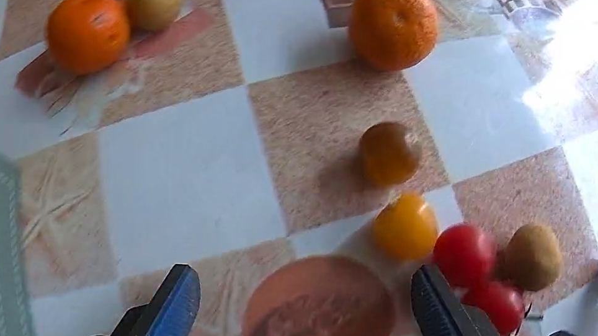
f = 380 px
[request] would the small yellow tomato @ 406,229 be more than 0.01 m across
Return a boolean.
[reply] true
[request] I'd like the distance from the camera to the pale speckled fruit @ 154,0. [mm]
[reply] 140 mm
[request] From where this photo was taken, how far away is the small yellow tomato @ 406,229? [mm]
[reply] 118 mm
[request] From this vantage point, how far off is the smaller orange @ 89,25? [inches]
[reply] 5 in
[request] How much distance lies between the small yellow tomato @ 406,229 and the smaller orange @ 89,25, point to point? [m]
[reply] 0.14 m
